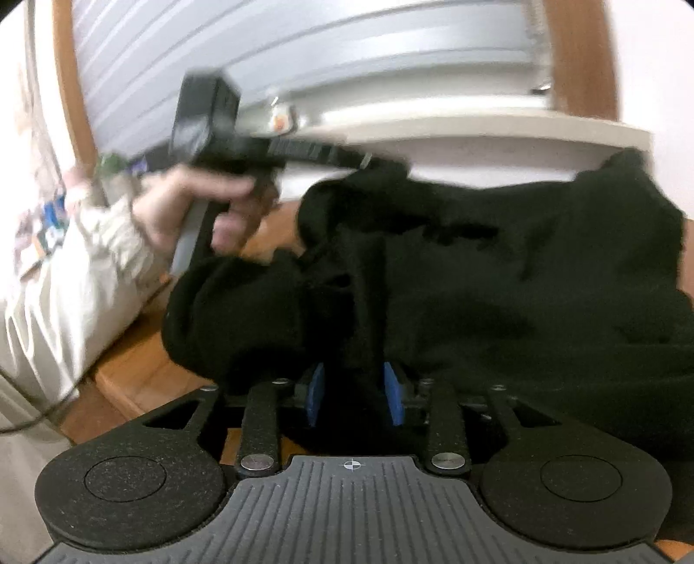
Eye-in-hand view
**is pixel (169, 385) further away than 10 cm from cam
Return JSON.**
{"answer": true}

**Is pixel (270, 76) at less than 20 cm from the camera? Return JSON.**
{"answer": false}

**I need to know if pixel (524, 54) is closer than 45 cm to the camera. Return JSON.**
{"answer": true}

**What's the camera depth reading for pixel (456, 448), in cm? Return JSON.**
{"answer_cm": 5.8}

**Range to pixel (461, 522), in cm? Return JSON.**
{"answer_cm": 4.0}

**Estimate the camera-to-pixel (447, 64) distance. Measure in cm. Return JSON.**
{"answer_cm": 31.7}

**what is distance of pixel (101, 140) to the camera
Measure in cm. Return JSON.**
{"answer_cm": 76.1}

